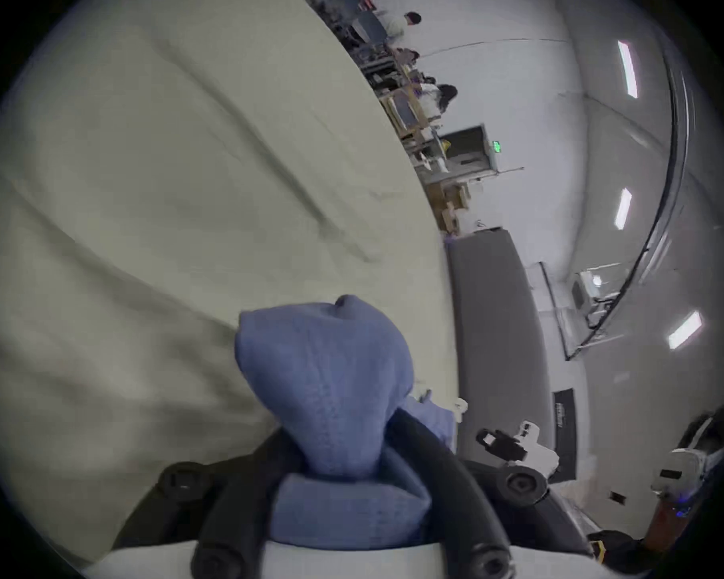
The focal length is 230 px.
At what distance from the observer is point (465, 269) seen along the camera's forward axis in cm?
143.0

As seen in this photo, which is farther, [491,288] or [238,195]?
[491,288]

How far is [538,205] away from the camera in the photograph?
5664mm

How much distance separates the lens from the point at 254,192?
0.540 ft

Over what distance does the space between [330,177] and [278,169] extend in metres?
0.103

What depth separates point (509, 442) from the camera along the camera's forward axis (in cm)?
36.9

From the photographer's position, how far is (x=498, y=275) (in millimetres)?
1271

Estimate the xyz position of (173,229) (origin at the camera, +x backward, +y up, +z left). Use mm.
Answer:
(-103, 37, 113)

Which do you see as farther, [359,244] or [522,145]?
[522,145]

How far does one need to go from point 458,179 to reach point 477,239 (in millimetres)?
5497

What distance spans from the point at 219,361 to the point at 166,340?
3.6 centimetres

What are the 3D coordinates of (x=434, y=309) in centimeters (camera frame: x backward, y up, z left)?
(-73.0, -6.6, -24.2)

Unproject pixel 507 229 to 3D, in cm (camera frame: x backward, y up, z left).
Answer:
(-682.3, 214.7, -515.4)

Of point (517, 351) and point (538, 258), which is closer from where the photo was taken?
point (517, 351)

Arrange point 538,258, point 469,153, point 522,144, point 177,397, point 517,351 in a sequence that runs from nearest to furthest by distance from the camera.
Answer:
point 177,397 < point 517,351 < point 522,144 < point 469,153 < point 538,258

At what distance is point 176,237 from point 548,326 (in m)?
10.208

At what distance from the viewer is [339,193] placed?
29.8 cm

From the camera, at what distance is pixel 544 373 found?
0.845 m

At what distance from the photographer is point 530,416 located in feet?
2.519

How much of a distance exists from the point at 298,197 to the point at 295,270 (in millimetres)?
81

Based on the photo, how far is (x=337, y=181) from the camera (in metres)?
0.299

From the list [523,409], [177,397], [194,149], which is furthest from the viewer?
[523,409]

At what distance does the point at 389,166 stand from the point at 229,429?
69.6cm
